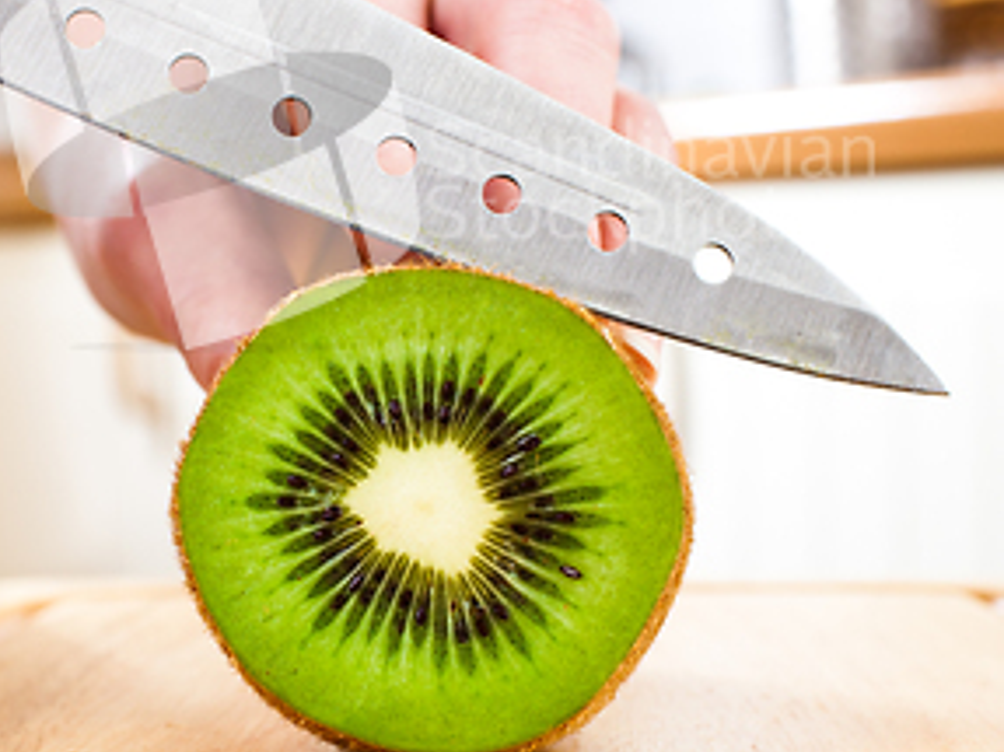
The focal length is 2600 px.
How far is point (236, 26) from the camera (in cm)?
26.3
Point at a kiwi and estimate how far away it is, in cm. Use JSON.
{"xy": [432, 515], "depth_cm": 25.6}
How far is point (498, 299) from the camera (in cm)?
25.4
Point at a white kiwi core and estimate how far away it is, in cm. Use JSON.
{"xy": [425, 505], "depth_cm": 25.6}
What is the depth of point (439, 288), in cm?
25.4
